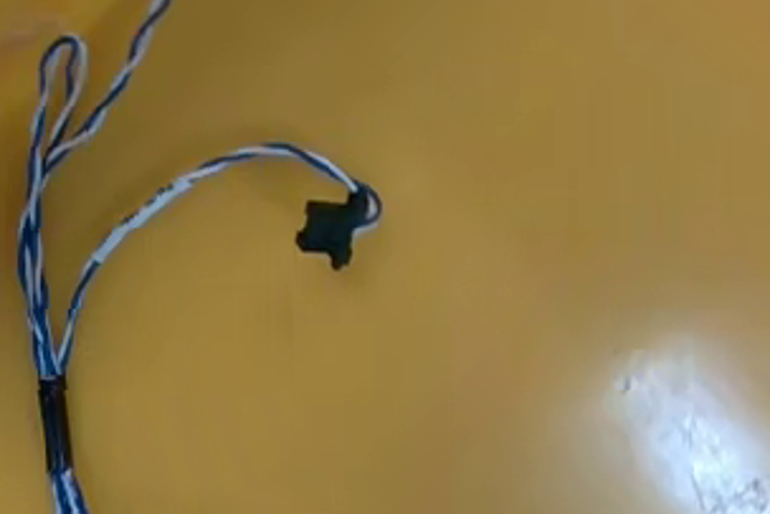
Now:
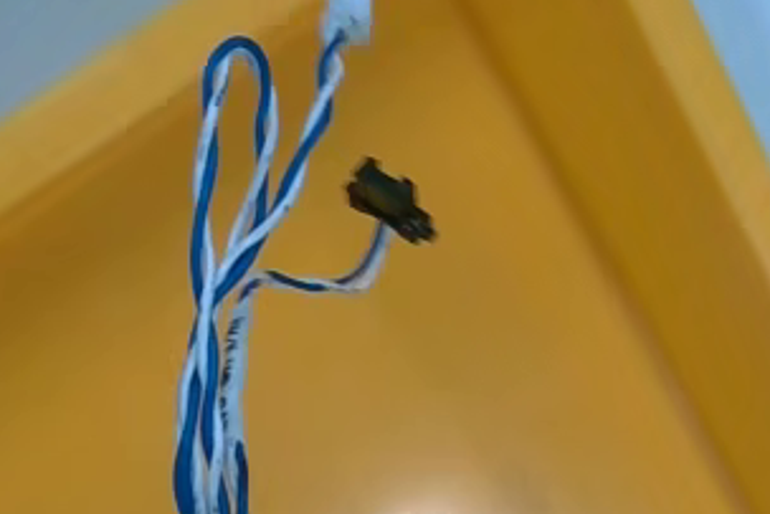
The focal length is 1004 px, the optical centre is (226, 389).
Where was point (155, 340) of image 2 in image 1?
[146, 338]
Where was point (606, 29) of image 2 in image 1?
out of view
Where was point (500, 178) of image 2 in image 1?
[696, 9]
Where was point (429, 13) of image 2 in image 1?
out of view
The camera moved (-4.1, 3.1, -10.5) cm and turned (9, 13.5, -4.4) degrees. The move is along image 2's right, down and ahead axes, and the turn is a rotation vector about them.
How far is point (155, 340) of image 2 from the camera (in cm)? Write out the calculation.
In image 1: (146, 338)
Lens distortion: small
Without the rotation = (146, 338) rotated by (-9, -13.5, 4.4) degrees = (-104, 482)
Parallax in x = -104 − 155 = -259 px
Pixels from centre = -104 − 226 = -330 px
Depth = (focal length × move right − pixels from centre × move ahead) / parallax = (1004 × (-4.1) − (-330) × (-10.5)) / (-259) = (-4116.4 − 3465) / (-259) = -7581.4 / (-259) = 29.3 cm
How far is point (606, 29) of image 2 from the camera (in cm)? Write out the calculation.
In image 1: out of view, so can't triangulate
Estimated depth ≈ 25.5 cm
